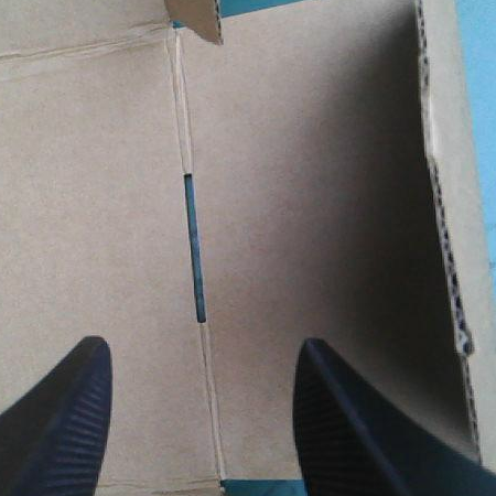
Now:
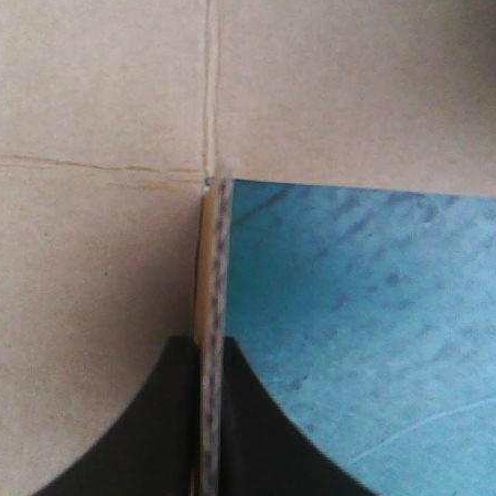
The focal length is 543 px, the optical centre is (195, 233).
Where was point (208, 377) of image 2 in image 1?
on the gripper
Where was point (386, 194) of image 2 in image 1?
hidden
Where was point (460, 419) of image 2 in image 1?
out of view
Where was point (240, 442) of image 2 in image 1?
on the gripper
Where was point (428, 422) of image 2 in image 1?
out of view
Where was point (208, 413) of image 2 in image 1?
on the gripper
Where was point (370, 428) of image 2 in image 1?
out of view
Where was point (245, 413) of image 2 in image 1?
on the gripper
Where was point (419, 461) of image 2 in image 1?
out of view
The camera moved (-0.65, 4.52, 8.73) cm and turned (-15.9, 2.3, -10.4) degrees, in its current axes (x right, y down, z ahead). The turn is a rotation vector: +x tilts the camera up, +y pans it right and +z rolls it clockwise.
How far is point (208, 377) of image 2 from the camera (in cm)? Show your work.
In image 1: it moves with the camera, so can't triangulate
Estimated depth ~ 10.2 cm
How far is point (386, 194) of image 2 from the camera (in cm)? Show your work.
In image 1: hidden, so can't triangulate
Estimated depth ~ 14.0 cm
